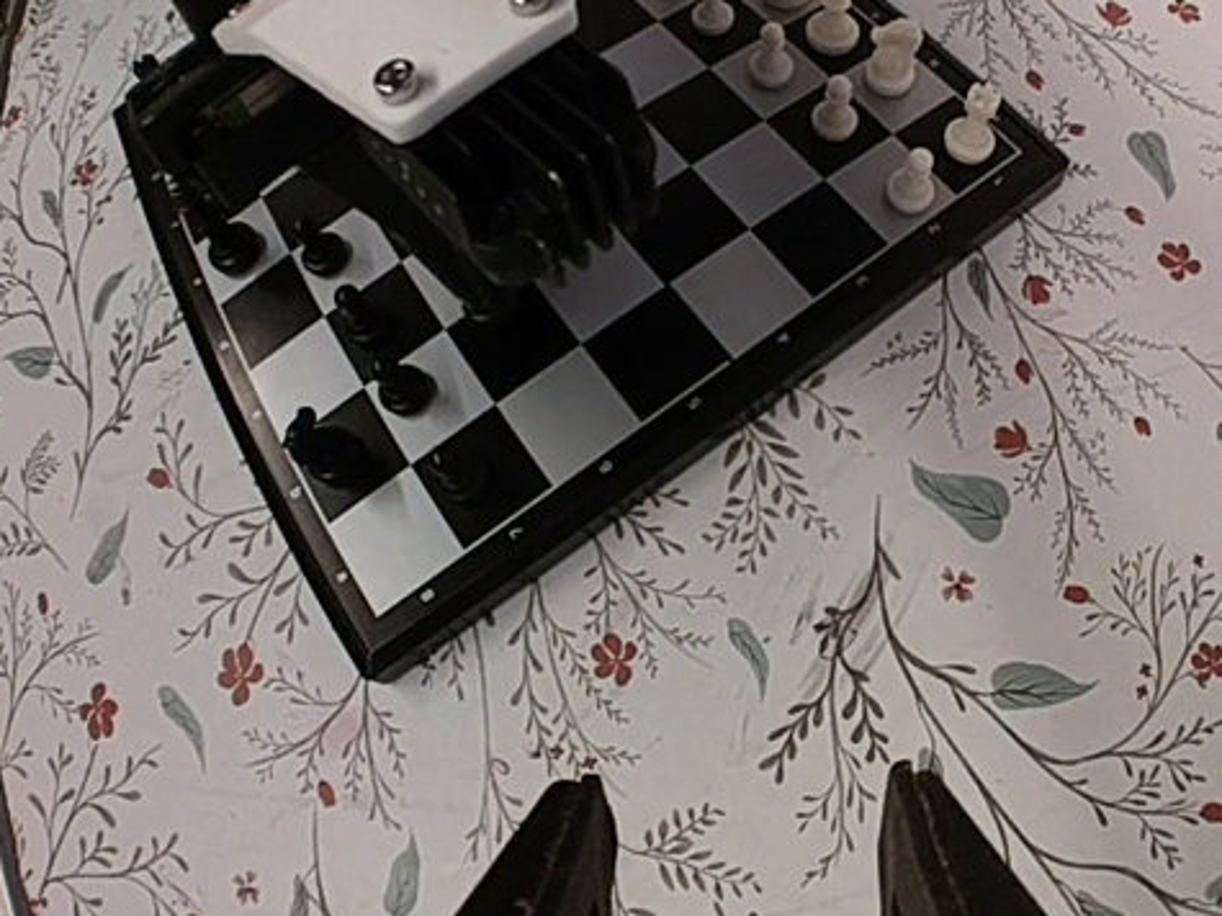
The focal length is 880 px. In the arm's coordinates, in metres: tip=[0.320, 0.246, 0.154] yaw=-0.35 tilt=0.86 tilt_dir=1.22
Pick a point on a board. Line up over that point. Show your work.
Board: at (773, 253)
Spot straight below the gripper: (741, 767)
Offset right in the picture ≈ 0.013 m
Offset up in the picture ≈ 0.153 m
Picture right, in the arm's axes = (cos(yaw), sin(yaw)) = (cos(-0.35), sin(-0.35)) = (0.939, -0.343)
Picture up, in the arm's axes = (-sin(yaw), cos(yaw)) = (0.343, 0.939)
Move = offset right * picture right + offset up * picture up = 0.013 * (0.939, -0.343) + 0.153 * (0.343, 0.939) = (0.065, 0.139) m
New position = tip + move = (0.320, 0.246) + (0.065, 0.139) = (0.385, 0.385) m
Distance to move = sqrt(0.065^2 + 0.139^2) = 0.153 m
Lined up already (within 0.02 m)? 0.153 >= 0.02, so no
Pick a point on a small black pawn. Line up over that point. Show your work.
Small black pawn: at (407, 389)
Spot straight below the gripper: (741, 767)
Offset right in the picture ≈ -0.097 m
Offset up in the picture ≈ 0.107 m
Picture right, in the arm's axes = (cos(yaw), sin(yaw)) = (cos(-0.35), sin(-0.35)) = (0.939, -0.343)
Picture up, in the arm's axes = (-sin(yaw), cos(yaw)) = (0.343, 0.939)
Move = offset right * picture right + offset up * picture up = -0.097 * (0.939, -0.343) + 0.107 * (0.343, 0.939) = (-0.054, 0.134) m
New position = tip + move = (0.320, 0.246) + (-0.054, 0.134) = (0.266, 0.380) m
Distance to move = sqrt((-0.054)^2 + 0.134^2) = 0.144 m
Lined up already (within 0.02 m)? 0.144 >= 0.02, so no
